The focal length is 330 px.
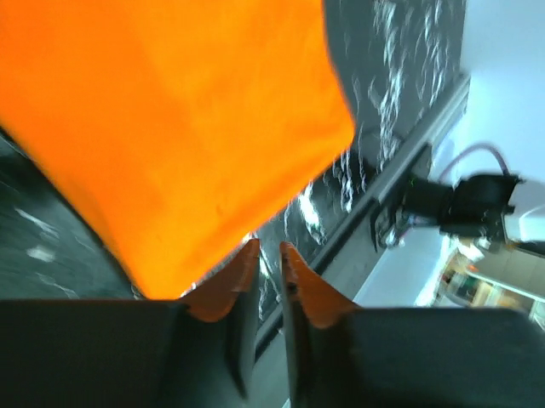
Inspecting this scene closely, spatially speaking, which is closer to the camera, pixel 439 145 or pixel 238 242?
pixel 238 242

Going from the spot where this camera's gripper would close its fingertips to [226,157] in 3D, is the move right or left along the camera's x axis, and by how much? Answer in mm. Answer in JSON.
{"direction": "left", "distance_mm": 28}

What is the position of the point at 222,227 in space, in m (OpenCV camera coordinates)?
(-0.035, 0.014, 0.227)

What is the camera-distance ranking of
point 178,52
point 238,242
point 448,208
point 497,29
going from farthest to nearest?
point 497,29
point 448,208
point 238,242
point 178,52

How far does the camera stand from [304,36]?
229 millimetres

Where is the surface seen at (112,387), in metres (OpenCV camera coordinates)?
(-0.014, 0.016, 0.029)

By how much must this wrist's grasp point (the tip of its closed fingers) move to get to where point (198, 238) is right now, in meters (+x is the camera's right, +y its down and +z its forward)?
(-0.046, 0.001, 0.063)

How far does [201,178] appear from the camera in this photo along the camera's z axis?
0.196m

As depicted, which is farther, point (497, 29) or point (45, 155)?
point (497, 29)

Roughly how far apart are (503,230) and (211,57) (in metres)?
0.404

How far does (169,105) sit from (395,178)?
39.1 centimetres

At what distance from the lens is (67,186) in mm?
141

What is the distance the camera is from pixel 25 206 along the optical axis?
0.148 m

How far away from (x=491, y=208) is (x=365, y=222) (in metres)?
0.154

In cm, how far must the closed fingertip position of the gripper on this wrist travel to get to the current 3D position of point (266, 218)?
11.3

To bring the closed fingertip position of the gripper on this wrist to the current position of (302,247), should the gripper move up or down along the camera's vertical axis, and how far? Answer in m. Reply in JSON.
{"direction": "down", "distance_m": 0.023}

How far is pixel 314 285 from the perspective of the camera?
95mm

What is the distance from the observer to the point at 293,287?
93mm

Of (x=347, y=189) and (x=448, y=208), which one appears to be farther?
(x=448, y=208)

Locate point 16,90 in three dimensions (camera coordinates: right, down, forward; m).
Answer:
(-0.095, -0.043, 0.122)

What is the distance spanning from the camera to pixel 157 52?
160 mm

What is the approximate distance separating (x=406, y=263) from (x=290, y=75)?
542mm

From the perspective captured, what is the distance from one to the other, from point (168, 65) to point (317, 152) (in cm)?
14.3

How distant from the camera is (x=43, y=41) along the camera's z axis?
125mm

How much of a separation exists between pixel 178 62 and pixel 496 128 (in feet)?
2.375

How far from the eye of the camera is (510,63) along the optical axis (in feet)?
1.912

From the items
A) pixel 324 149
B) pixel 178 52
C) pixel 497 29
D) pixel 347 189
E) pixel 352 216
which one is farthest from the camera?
pixel 497 29
